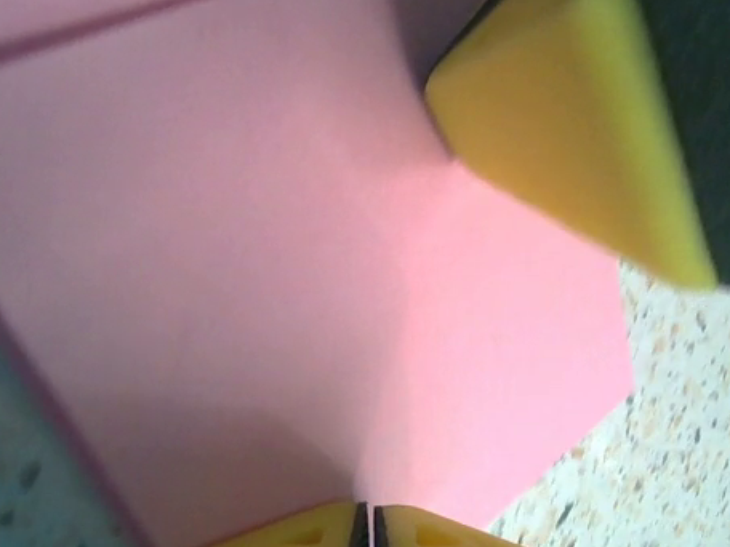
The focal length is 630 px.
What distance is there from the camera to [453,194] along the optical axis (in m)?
0.093

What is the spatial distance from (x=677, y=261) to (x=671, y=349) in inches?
3.28

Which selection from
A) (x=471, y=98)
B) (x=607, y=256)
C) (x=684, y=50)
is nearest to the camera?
(x=684, y=50)

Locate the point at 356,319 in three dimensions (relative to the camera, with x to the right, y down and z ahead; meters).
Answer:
(-0.001, 0.006, 0.087)

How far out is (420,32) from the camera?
8.5cm

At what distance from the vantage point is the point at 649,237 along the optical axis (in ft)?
0.204

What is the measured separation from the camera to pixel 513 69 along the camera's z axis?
63 mm

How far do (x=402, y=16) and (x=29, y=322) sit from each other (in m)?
0.059

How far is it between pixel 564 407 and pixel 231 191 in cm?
7.7

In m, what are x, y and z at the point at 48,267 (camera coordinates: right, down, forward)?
(-0.033, -0.001, 0.064)

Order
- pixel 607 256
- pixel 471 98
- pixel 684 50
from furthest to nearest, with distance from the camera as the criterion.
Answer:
pixel 607 256
pixel 471 98
pixel 684 50

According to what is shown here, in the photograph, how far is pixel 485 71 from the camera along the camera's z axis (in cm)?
6.8

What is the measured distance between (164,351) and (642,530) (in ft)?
0.408

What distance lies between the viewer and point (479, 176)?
0.287ft

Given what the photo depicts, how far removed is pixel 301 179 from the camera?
0.258 ft

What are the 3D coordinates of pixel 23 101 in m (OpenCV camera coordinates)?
(-0.033, -0.017, 0.060)

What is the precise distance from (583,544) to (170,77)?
4.74 inches

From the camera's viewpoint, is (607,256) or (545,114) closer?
(545,114)

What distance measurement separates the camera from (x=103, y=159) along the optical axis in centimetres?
6.5

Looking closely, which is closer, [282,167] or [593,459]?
[282,167]

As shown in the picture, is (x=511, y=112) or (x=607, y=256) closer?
(x=511, y=112)

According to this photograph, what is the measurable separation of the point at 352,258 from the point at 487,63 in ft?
0.101

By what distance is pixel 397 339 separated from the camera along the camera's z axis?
9.2cm
